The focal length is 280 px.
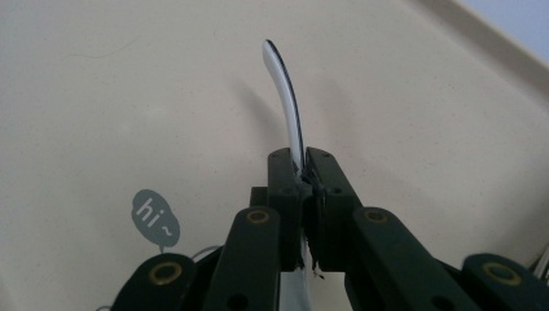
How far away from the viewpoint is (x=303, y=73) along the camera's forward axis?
5.83 inches

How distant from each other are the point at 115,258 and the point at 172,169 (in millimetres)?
49

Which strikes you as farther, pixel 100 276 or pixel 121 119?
pixel 121 119

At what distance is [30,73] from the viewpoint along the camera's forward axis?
0.546 ft

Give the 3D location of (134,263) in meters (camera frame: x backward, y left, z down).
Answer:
(-0.131, 0.066, 0.051)

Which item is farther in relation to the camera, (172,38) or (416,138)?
(172,38)

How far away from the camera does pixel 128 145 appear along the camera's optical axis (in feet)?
0.484

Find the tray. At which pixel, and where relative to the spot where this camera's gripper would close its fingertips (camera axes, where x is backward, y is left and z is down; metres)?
(130, 97), offset (-0.043, 0.088, -0.038)

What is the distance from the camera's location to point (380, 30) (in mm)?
150

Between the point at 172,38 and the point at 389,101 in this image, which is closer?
the point at 389,101

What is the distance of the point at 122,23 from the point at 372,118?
0.156m

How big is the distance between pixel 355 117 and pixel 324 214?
7.8cm

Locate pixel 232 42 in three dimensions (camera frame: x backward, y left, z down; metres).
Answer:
(-0.158, 0.023, -0.063)

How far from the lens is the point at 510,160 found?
126mm

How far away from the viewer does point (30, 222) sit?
14.2 centimetres

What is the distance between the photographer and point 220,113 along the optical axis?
14.7 cm

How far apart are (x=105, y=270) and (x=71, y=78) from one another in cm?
11.0

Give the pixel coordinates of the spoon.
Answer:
[285,91]

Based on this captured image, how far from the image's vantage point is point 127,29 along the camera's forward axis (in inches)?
6.60
